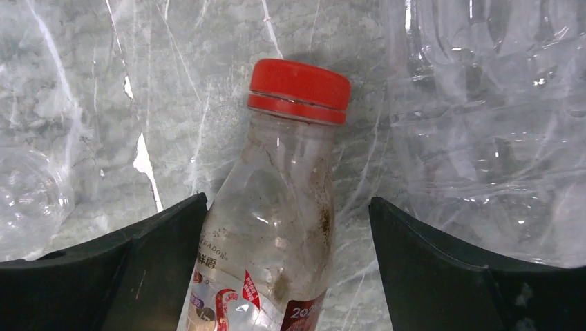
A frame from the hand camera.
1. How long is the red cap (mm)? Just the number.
38
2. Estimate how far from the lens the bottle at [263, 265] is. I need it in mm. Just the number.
119
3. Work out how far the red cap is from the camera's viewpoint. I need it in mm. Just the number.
107
